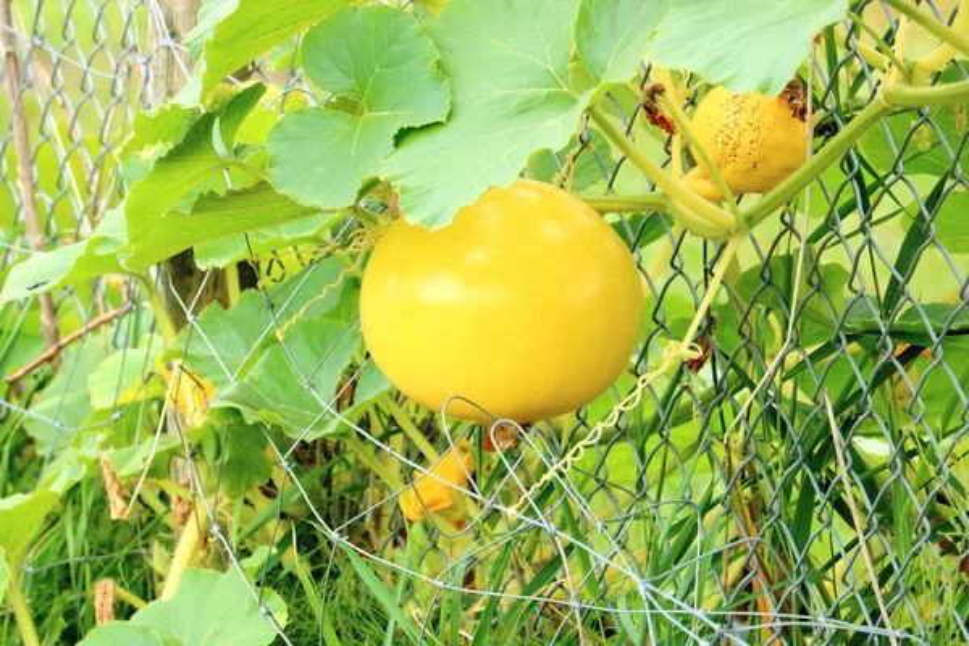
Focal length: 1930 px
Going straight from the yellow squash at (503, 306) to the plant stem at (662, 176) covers 0.5 feet.
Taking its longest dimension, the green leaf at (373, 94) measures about 0.6 feet.
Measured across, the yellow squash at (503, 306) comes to 0.7 feet.
